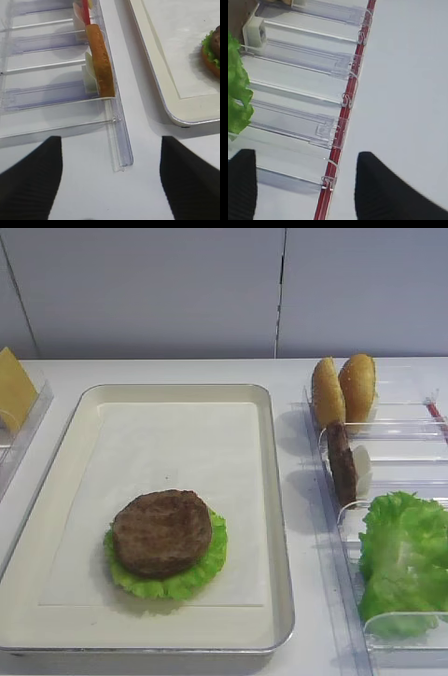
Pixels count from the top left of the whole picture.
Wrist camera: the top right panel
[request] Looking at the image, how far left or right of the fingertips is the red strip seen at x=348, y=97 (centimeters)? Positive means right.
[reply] +5.0
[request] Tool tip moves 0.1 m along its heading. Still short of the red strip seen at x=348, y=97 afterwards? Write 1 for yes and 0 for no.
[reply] 1
